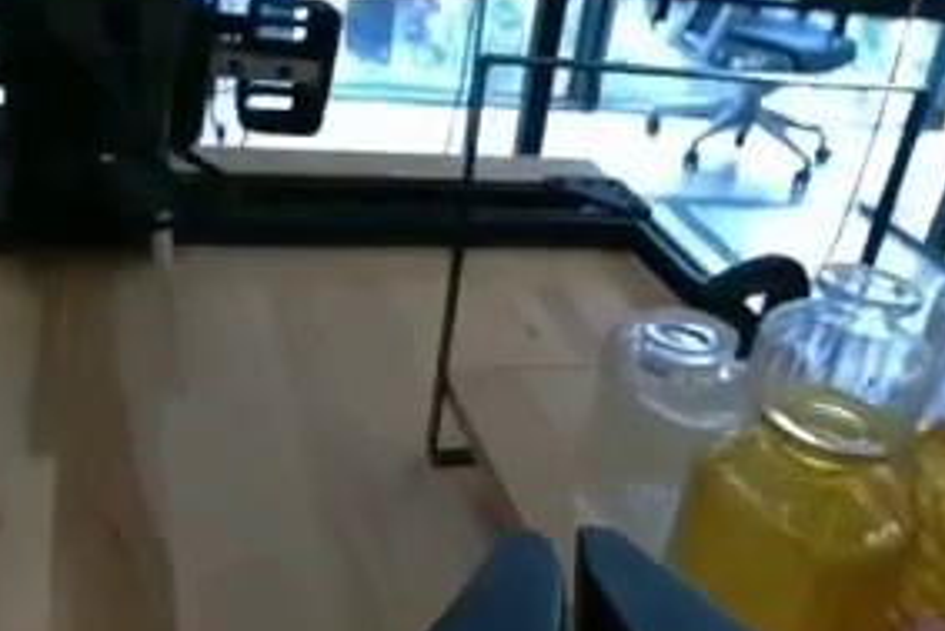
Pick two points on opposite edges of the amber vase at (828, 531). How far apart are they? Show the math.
Real size ~ 5.8 cm
Endpoints: (711, 449), (900, 581)
Apparent size = sqrt((900 - 711)**2 + (581 - 449)**2) = 231 px
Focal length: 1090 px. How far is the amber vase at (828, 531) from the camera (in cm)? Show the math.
Depth = focal length * real size / apparent size = 1090 * 5.8 / 231 = 27.4 cm
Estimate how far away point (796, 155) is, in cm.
351.0
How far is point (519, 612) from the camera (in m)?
0.084
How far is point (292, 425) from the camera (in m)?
0.500
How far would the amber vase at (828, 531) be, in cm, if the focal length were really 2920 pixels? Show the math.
Depth = focal length * real size / apparent size = 2920 * 5.8 / 231 = 73.3 cm
